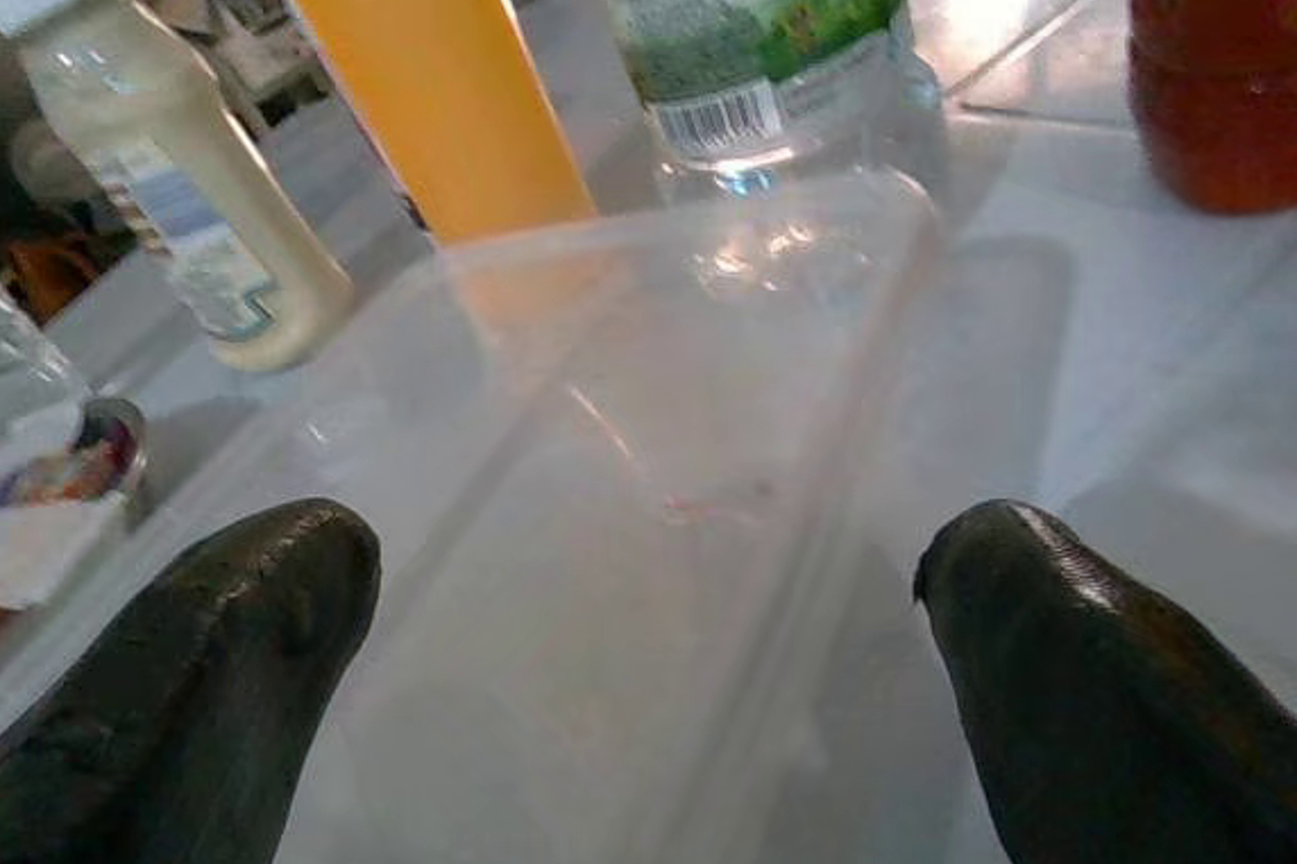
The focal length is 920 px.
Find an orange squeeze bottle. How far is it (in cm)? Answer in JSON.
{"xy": [438, 89], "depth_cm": 22.3}
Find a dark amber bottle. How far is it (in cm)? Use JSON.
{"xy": [1211, 80], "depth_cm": 15.1}
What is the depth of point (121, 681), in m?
0.065
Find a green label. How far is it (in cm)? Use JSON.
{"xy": [765, 57], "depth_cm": 16.8}
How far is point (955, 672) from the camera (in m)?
0.093
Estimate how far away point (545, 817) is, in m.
0.125
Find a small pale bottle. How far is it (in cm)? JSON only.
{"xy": [164, 180], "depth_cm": 27.0}
